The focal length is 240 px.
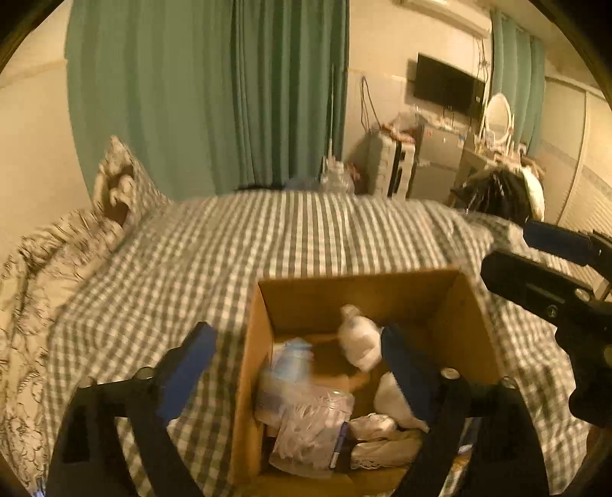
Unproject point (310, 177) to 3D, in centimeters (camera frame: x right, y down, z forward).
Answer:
(12.1, -78.5, 208.8)

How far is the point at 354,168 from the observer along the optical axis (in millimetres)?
1763

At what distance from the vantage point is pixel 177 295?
0.312 meters

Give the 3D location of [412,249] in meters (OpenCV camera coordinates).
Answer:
(0.201, -0.022, 0.375)

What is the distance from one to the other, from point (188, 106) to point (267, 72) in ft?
3.128

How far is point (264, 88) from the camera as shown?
1552 mm

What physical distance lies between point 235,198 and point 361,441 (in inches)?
20.50

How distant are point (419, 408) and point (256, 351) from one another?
0.152 meters

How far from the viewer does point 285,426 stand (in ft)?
0.577

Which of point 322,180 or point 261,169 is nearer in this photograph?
point 322,180

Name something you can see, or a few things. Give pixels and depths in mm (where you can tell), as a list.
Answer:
- open cardboard box (260, 344): 210 mm
- blurred tissue pack (291, 367): 207 mm
- clear plastic packet (310, 428)
- checked bedspread (306, 237): 398 mm

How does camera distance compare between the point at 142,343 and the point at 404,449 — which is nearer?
the point at 404,449

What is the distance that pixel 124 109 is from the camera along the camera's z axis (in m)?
0.538

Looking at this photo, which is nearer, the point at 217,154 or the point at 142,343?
the point at 142,343

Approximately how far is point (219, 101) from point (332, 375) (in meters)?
1.769

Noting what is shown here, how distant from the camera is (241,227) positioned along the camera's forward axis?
419 millimetres

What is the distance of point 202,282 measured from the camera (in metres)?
0.330

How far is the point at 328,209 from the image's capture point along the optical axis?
46.5 cm
